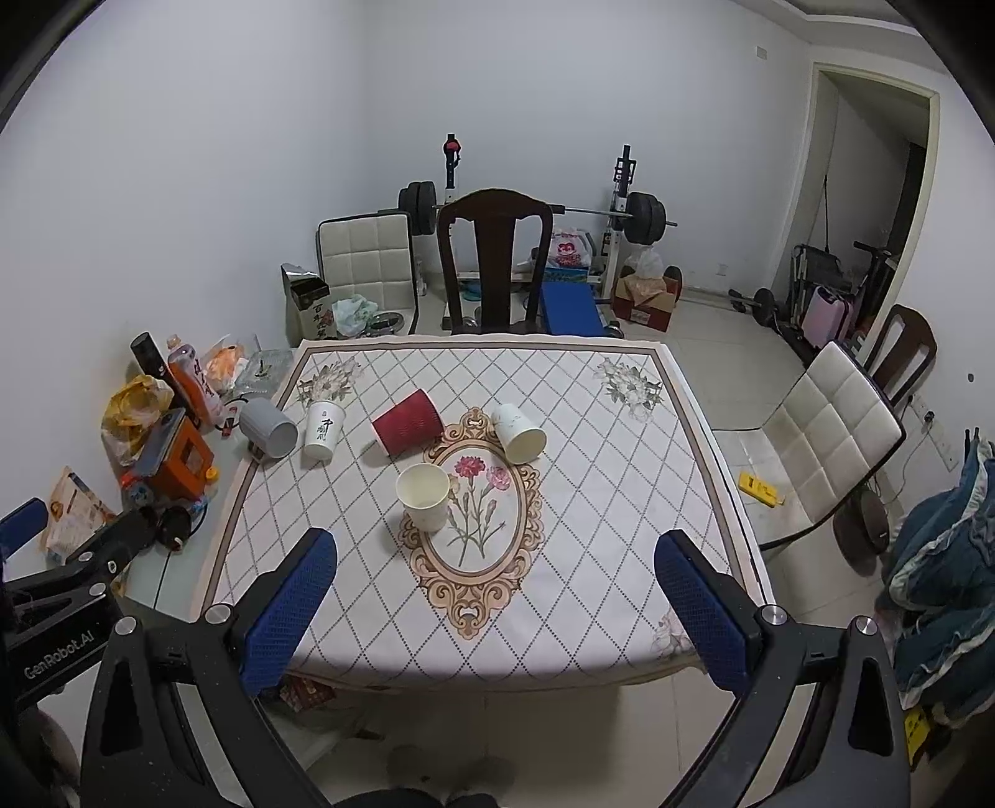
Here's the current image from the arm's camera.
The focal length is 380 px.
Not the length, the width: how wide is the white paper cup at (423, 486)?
~6.7 centimeters

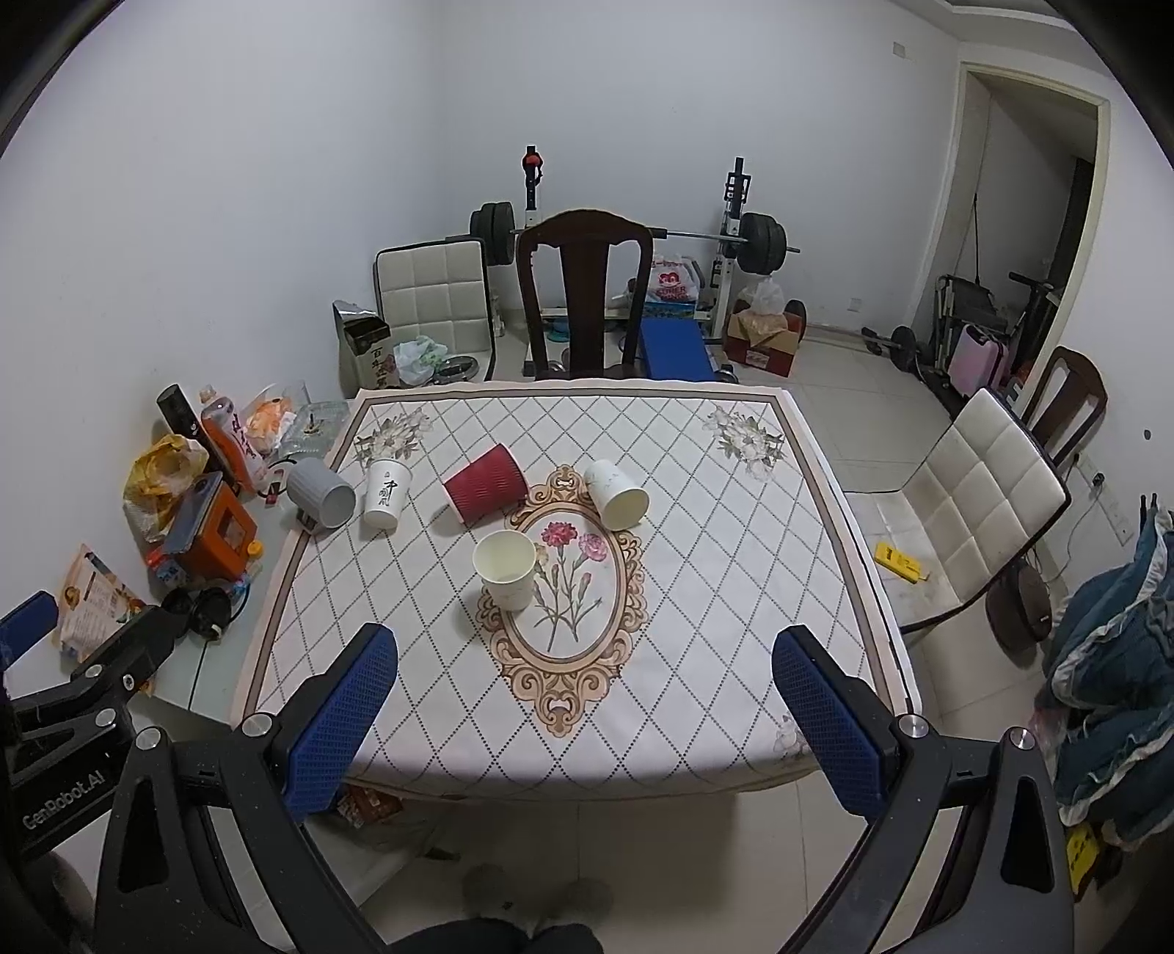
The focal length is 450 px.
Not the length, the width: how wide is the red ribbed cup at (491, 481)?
~10.2 centimeters

